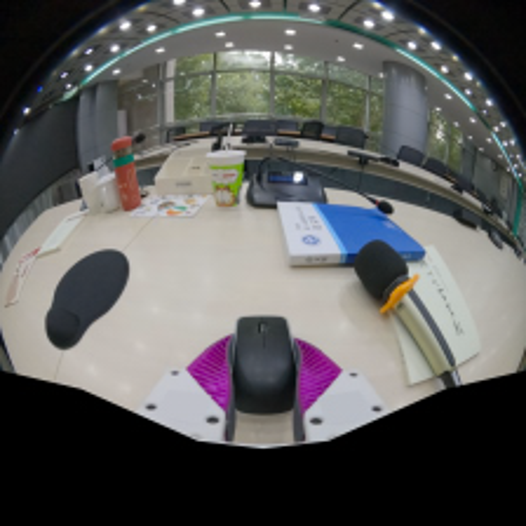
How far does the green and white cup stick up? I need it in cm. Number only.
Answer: 13.4
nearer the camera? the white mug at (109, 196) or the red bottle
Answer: red bottle
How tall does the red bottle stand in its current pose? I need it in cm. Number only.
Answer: 20.8
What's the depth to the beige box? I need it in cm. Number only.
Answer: 55.7
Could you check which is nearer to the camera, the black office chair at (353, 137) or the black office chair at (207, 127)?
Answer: black office chair at (353, 137)
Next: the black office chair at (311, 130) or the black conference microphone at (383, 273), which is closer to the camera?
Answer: black conference microphone
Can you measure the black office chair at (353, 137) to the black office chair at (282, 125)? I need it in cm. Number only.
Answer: 197.3
